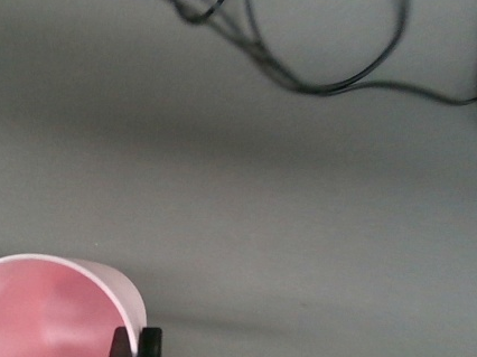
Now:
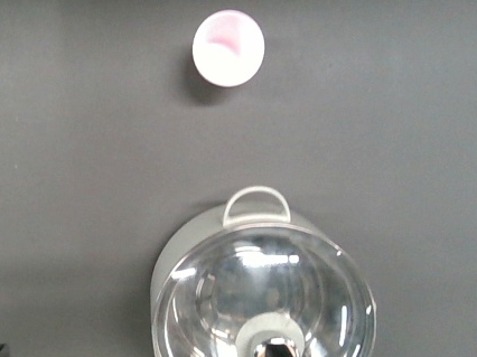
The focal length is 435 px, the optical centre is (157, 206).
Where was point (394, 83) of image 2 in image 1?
[404, 352]
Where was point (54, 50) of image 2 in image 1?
out of view
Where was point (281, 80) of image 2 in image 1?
[222, 312]
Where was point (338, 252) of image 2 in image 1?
out of view
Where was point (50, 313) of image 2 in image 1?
out of view
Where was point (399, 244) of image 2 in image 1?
out of view
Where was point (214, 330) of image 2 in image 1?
out of view
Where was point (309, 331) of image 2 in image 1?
out of view
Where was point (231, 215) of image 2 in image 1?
out of view
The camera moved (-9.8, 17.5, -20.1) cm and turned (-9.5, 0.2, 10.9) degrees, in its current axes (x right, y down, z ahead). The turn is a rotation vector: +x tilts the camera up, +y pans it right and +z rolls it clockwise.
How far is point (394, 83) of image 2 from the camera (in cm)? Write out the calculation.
Match in image 1: (404, 352)
Lens distortion: small
With the camera's turn undone = (404, 352) rotated by (9.5, -0.2, -10.9) degrees = (410, 229)
Shift in y = 229 - 83 = 146 px
Pixels from centre = 229 - 206 = 23 px
Depth = (focal length · move down - pixels from centre · move ahead) / shift = (435 · 17.5 - 23 · (-20.1)) / 146 = (7612.5 - (-462.3)) / 146 = 8074.8 / 146 = 55.3 cm
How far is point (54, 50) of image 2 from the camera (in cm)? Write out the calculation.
Match in image 1: out of view, so can't triangulate
Estimated depth ≈ 54.1 cm
